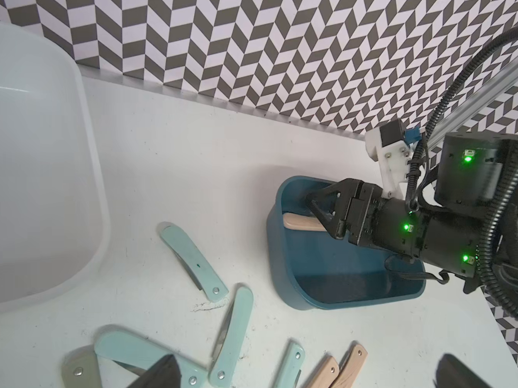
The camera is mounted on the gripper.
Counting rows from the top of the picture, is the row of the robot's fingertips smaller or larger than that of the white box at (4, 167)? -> The row number is larger for the robot's fingertips.
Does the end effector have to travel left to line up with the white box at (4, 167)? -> yes
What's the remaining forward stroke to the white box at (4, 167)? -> Something like 17.0 cm.
